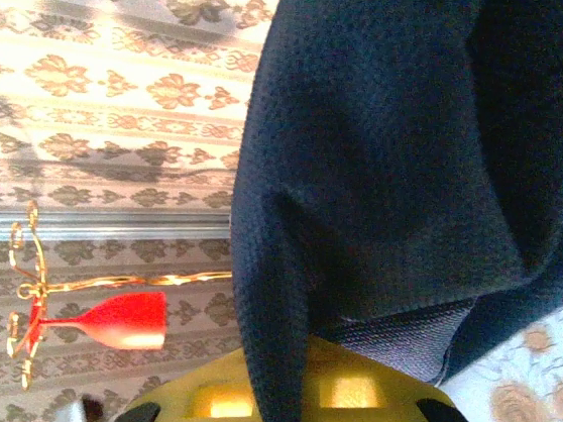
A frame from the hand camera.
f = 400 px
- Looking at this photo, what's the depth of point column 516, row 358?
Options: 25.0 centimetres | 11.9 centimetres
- 25.0 centimetres
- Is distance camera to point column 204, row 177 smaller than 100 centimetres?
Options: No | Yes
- Yes
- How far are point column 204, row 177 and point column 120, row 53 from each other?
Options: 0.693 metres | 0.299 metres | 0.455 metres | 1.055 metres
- 0.299 metres
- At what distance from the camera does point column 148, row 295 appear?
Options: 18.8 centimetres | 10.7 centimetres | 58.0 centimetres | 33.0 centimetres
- 58.0 centimetres
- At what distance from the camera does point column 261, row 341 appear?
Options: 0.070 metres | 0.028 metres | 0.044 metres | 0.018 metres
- 0.070 metres
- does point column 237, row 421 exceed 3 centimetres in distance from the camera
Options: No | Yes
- Yes
